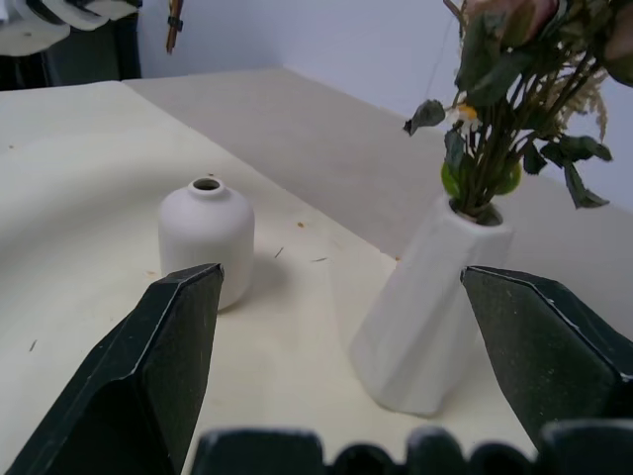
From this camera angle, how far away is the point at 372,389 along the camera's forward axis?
265mm

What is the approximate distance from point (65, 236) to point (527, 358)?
15.44 inches

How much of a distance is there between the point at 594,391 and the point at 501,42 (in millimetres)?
153

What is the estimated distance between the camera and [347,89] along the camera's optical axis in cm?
85.0

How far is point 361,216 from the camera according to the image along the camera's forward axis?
0.47 metres

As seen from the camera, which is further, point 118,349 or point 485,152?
point 485,152

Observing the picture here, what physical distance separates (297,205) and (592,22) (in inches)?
13.47

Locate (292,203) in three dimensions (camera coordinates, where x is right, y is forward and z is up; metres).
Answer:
(-0.024, 0.472, 0.041)

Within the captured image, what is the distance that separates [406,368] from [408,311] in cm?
4.1

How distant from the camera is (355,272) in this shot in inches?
15.20

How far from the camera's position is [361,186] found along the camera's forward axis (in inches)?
21.07

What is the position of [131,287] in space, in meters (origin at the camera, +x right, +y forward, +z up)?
(-0.149, 0.321, -0.041)

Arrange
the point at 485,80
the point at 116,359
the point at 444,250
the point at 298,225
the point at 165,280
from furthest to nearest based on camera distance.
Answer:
1. the point at 298,225
2. the point at 444,250
3. the point at 485,80
4. the point at 165,280
5. the point at 116,359

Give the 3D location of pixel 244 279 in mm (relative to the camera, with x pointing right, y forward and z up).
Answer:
(-54, 313, -34)

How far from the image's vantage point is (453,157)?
0.655 feet

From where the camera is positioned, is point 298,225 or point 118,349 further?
point 298,225

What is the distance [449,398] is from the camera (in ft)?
0.93

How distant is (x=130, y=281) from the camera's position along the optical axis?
0.33 meters

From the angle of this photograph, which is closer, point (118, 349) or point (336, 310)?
point (118, 349)

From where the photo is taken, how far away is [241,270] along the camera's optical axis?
0.988 ft

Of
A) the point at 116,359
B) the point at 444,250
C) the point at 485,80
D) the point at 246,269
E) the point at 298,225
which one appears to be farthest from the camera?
the point at 298,225

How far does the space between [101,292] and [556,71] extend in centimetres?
33.4

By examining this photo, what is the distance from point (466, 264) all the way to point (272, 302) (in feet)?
0.58
